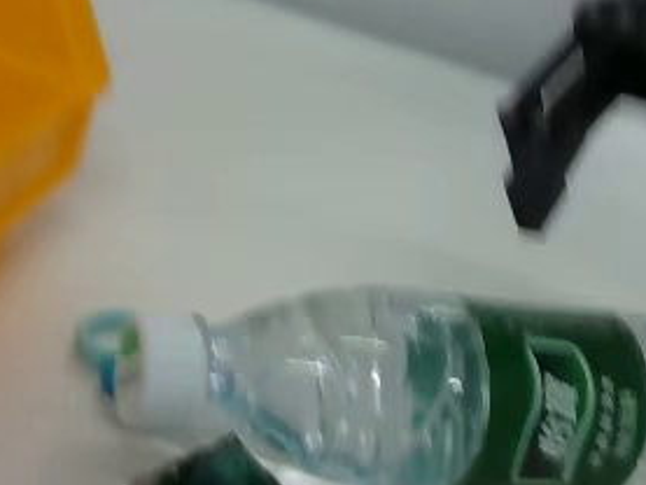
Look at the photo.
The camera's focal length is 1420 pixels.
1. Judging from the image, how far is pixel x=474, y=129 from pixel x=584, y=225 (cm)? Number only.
9.3
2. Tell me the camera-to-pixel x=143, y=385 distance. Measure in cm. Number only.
38.4
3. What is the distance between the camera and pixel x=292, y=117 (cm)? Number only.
66.2
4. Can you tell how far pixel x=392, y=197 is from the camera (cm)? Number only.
61.7
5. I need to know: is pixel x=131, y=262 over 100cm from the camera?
no
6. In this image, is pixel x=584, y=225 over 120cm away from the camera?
no
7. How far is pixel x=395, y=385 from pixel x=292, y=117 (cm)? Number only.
28.6
